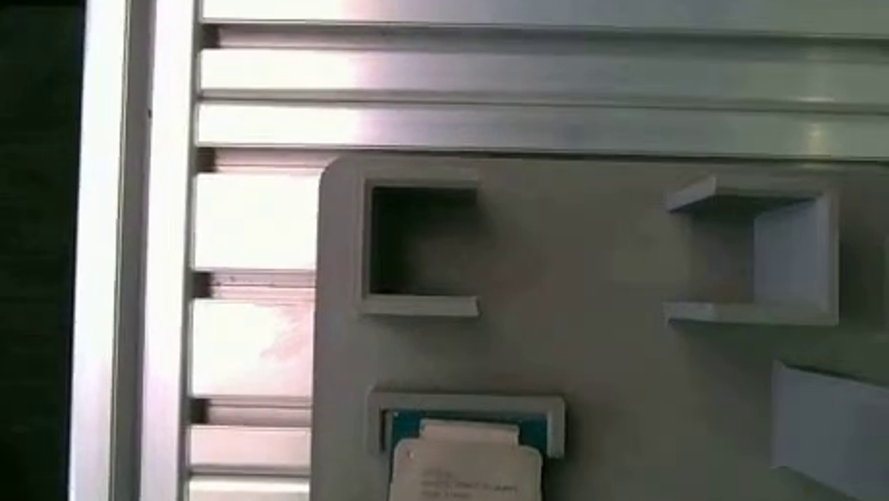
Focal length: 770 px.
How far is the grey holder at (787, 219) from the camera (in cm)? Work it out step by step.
Physical size ≈ 3.8 cm
Opposite edges: (751, 176), (751, 324)
Size in pixels = 324 - 176 = 148 px
Depth = focal length · physical size / size in pixels = 770 · 3.8 / 148 = 19.8 cm
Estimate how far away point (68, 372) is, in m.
1.073
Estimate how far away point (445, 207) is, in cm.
23.6
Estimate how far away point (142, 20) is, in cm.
24.7
